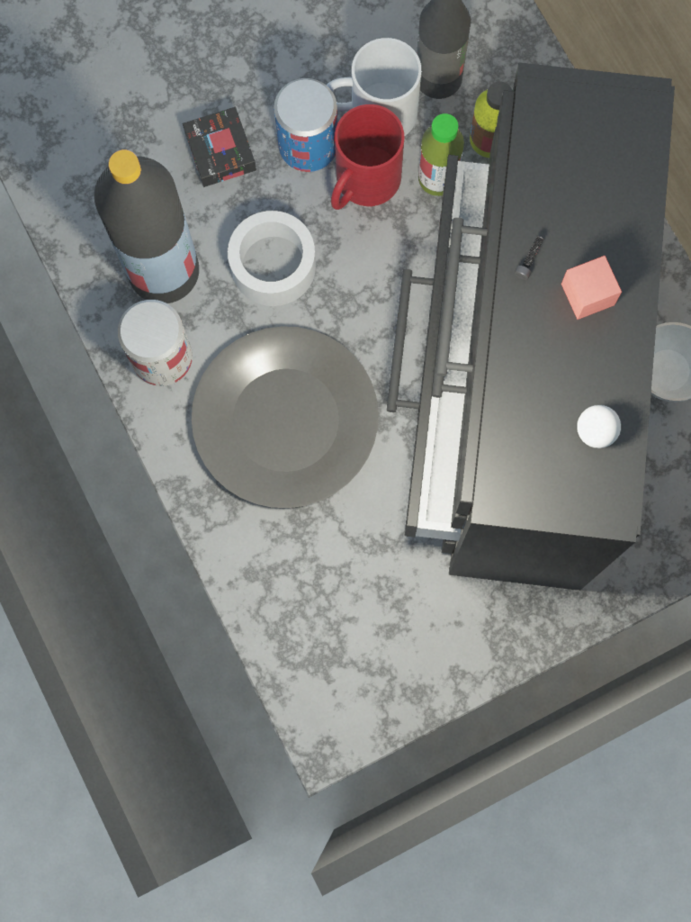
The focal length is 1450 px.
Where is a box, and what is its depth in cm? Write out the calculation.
Pixel: (219, 147)
Edge pixels: (209, 114), (230, 178)
Size in the image = sqrt((230 - 209)^2 + (178 - 114)^2) = 67 px
Real size: about 8.4 cm
Depth = focal length * real size / size in the image = 1450 * 8.4 / 67 = 181.8 cm
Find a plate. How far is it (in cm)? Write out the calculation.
Pixel: (284, 417)
Edge pixels: (192, 417), (378, 417)
Size in the image = 378 - 192 = 186 px
Real size: about 22.0 cm
Depth = focal length * real size / size in the image = 1450 * 22.0 / 186 = 171.5 cm
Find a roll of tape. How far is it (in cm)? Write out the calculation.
Pixel: (261, 230)
Edge pixels: (265, 211), (278, 304)
Size in the image = sqrt((278 - 265)^2 + (304 - 211)^2) = 94 px
Real size: about 11.2 cm
Depth = focal length * real size / size in the image = 1450 * 11.2 / 94 = 172.8 cm
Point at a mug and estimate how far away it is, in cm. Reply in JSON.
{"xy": [385, 79], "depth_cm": 181.5}
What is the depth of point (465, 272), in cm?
166.5
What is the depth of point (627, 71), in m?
2.15
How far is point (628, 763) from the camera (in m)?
2.36
